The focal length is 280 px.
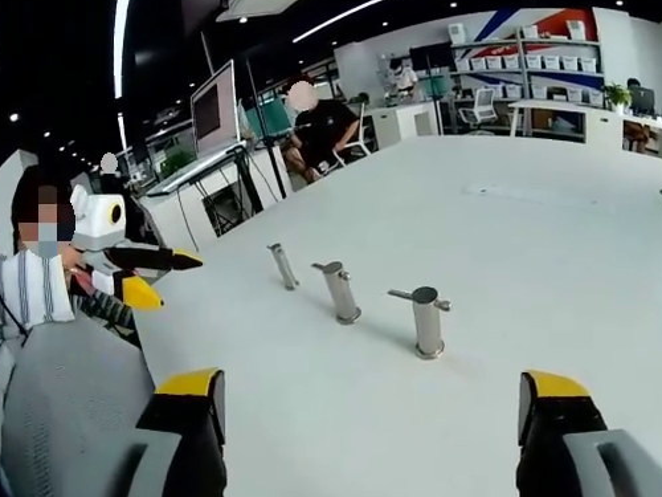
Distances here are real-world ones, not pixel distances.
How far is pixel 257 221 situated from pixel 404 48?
19.120 feet

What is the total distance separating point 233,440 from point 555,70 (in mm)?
5242

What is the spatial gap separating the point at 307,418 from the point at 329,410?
0.061ft

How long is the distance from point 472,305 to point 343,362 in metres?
0.14

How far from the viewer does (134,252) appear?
1.018 ft

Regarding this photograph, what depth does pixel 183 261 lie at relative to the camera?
0.35 meters

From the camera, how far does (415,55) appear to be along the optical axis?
310.9cm

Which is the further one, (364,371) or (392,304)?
(392,304)

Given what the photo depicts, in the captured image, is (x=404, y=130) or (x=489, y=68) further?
(x=489, y=68)

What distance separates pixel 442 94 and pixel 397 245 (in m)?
4.16

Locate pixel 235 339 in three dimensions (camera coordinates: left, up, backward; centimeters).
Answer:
(11.3, -10.5, -30.2)

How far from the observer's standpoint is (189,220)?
5.964ft

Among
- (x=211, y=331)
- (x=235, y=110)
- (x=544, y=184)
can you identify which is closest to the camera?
(x=211, y=331)

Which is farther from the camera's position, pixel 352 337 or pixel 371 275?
pixel 371 275

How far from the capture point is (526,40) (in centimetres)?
279.3

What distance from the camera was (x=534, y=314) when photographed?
20.7 cm

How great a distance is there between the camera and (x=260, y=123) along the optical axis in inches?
69.76

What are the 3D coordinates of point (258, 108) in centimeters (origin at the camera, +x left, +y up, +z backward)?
(51.1, 95.2, -170.9)

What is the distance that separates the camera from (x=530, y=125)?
11.432 feet

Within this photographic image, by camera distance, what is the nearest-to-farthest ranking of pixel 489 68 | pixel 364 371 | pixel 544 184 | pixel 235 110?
pixel 364 371 < pixel 544 184 < pixel 235 110 < pixel 489 68

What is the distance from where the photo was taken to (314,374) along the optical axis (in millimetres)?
234

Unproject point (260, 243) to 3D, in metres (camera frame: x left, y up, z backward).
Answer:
(0.135, 0.010, -0.526)

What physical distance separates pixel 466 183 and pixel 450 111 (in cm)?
464.6
